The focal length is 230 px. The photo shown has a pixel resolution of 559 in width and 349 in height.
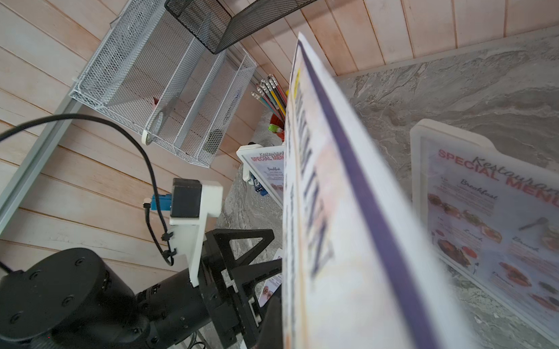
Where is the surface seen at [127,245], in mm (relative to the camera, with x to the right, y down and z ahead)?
(-418, 183, 627)

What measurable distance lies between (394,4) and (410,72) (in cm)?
12.5

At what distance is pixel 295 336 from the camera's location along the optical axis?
6.9cm

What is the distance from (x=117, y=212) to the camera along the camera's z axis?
604 mm

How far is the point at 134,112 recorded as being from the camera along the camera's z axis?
0.581 m

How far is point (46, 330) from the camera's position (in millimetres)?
141

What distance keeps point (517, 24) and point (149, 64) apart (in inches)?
30.53

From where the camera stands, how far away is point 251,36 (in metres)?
0.683

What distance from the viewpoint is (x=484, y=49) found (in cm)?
40.0

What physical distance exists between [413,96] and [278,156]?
1.051 feet

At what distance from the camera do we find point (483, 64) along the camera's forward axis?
0.392 m

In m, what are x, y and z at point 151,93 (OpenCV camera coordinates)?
(-0.337, -0.197, 0.608)

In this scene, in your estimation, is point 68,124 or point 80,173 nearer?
point 68,124

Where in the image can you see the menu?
(345,233)

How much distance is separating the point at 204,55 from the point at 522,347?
784 mm

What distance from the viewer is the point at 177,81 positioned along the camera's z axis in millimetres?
577

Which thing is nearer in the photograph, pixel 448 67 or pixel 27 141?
pixel 448 67

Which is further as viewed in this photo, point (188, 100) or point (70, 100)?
point (188, 100)
